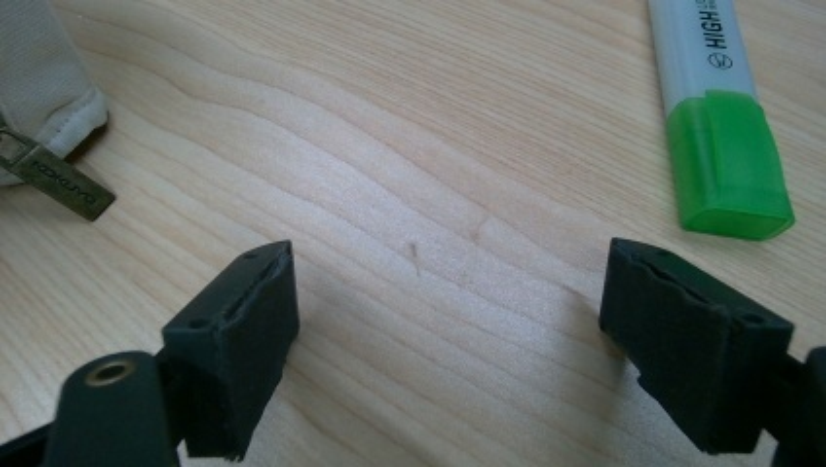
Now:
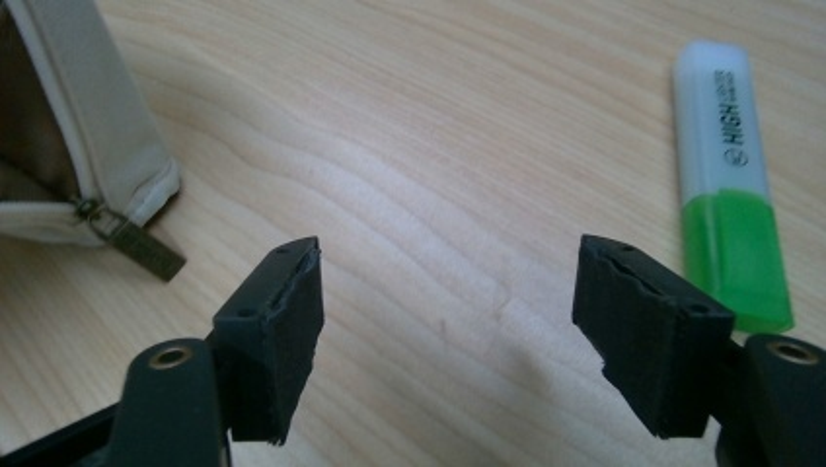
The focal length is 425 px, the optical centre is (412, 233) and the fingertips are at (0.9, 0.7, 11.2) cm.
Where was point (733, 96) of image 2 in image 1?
[712, 4]
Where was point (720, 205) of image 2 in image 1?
[707, 107]
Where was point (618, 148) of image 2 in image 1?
[595, 66]
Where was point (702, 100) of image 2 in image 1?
[680, 10]
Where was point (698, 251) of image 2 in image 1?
[688, 155]
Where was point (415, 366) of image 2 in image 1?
[384, 293]
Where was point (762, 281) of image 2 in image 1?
[759, 177]
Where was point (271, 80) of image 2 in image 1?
[214, 12]
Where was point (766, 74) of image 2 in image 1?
out of view
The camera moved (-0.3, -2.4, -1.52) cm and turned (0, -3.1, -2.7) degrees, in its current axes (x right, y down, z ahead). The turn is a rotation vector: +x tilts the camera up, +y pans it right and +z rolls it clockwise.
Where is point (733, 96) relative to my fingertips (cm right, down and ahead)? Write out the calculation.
Match in image 1: (712, 4)
Lens distortion: small
With the camera's turn undone = (712, 4) rotated by (0, 3.1, 2.7) degrees = (759, 10)
Parallax in y = 10 - 96 = -86 px
Pixels from centre = 10 - 233 = -223 px
Depth = (focal length * move down - pixels from centre * move ahead) / parallax = (425 * (-2.4) - (-223) * (-1.52)) / (-86) = (-1020 - 338.96) / (-86) = -1358.96 / (-86) = 15.8 cm
Right of the camera ~ 12.1 cm
Down from the camera ~ -5.2 cm
Offset = (right, down, depth) - fingertips = (12.1, -5.2, 15.8) - (0.9, 0.7, 11.2) = (11.2, -5.9, 4.6) cm
Would the fingertips close on that exact spot? no
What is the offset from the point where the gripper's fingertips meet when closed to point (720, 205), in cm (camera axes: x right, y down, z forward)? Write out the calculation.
Match in image 1: (707, 107)
Lens distortion: small
With the camera's turn undone = (707, 107) rotated by (0, 3.1, 2.7) degrees = (748, 117)
Parallax in y = 117 - 205 = -88 px
Pixels from centre = 117 - 233 = -116 px
Depth = (focal length * move down - pixels from centre * move ahead) / parallax = (425 * (-2.4) - (-116) * (-1.52)) / (-88) = (-1020 - 176.32) / (-88) = -1196.32 / (-88) = 13.6 cm
Right of the camera = (x - centre x) * depth / focal length = (720 - 412) * 13.6 / 425 = 9.9 cm
Down from the camera = (y - centre y) * depth / focal length = (205 - 233) * 13.6 / 425 = -0.9 cm
Offset = (right, down, depth) - fingertips = (9.9, -0.9, 13.6) - (0.9, 0.7, 11.2) = (9.0, -1.6, 2.4) cm
Would the fingertips close on that exact spot? no
